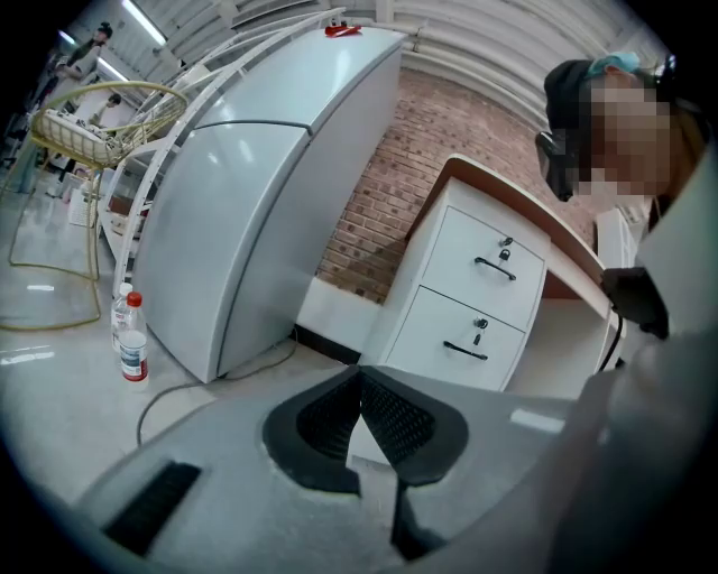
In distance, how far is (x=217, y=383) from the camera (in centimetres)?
35.1

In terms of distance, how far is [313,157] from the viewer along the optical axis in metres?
0.377

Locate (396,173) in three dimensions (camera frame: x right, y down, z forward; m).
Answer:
(0.222, -0.649, 0.878)

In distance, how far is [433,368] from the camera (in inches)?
12.58

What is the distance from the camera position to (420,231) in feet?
1.698

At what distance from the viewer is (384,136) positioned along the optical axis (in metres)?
0.886

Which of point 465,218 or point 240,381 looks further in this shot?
point 240,381

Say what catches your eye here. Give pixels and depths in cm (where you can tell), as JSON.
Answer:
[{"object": "silver fridge", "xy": [259, 190], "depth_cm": 28.4}, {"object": "bottle", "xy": [134, 342]}]

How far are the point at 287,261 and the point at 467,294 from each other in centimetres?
50.7

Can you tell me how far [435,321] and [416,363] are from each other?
9.8 centimetres

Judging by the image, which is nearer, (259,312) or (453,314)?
(453,314)

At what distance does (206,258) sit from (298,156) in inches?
12.07

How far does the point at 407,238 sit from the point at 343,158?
492mm

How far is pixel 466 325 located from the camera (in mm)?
316

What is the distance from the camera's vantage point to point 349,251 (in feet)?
2.922

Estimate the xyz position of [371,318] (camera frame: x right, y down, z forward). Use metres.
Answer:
(0.067, 0.182, 0.848)

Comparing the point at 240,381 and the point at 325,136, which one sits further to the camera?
the point at 240,381

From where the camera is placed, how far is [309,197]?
0.463m
